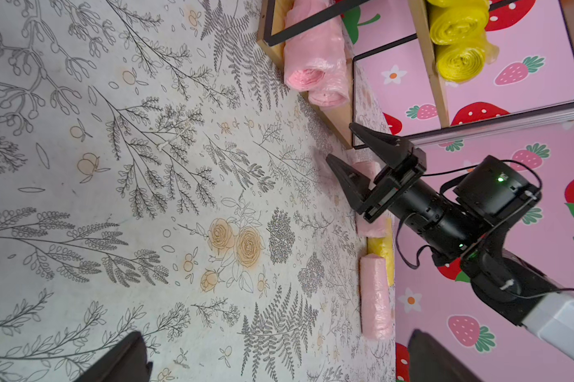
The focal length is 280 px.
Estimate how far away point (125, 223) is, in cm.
18.6
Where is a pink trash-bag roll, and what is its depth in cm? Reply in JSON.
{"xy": [316, 49], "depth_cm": 32.6}
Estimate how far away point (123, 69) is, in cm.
19.7
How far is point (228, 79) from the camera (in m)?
0.283
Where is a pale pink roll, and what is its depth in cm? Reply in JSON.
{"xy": [376, 310], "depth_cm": 49.2}
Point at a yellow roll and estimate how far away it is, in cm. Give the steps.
Position in the image: (459, 22)
Edge pixels: (453, 5), (468, 37)
Span in the image = √((468 - 453)² + (37 - 5)²) = 35 px
Actual span ≈ 3.5 cm
Distance = focal length · actual span / span in the image = 280 · 3.5 / 35 = 28.0 cm
